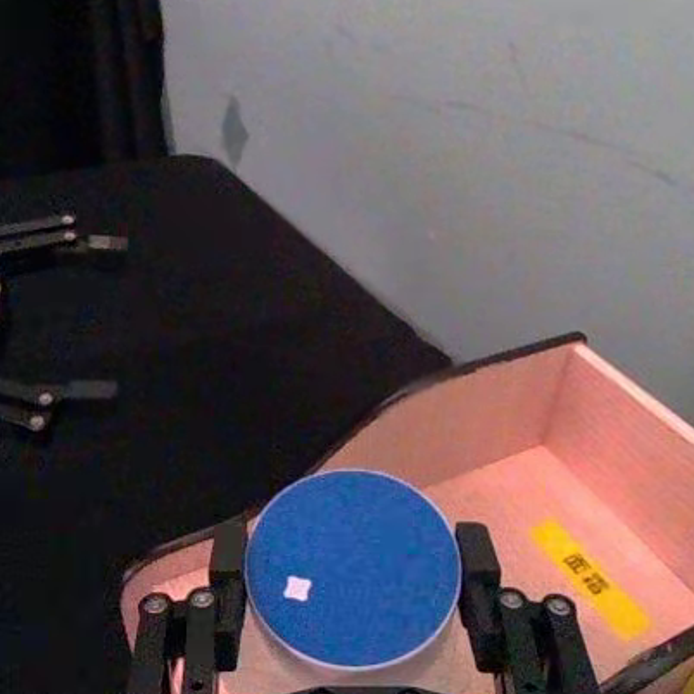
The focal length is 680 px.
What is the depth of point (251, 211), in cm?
67.1
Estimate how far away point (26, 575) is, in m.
0.331
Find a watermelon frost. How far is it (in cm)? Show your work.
Location: (351, 567)
Opposite edges: (244, 570), (460, 570)
Size in pixels = 460 - 244 = 216 px
Actual size ≈ 4.7 cm
Distance from the camera = focal length * actual size / size in pixels = 680 * 4.7 / 216 = 14.8 cm
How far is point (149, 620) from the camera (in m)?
0.132
